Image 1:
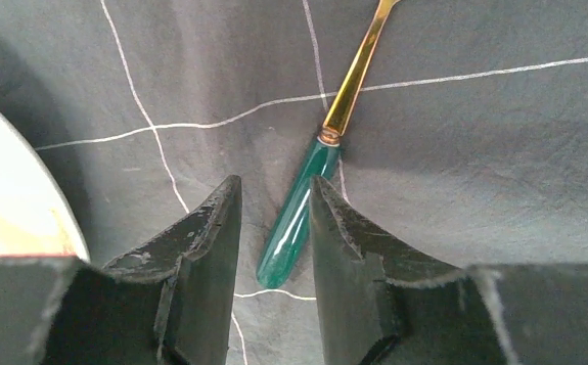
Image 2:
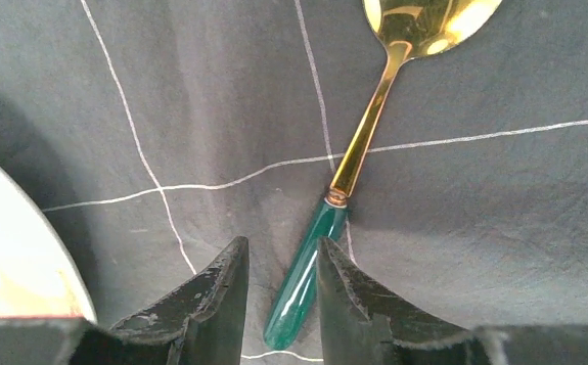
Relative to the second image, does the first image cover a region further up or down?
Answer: Down
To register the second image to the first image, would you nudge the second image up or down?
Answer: Up
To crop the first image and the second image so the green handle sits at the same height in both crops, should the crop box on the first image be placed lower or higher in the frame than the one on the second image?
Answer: Higher
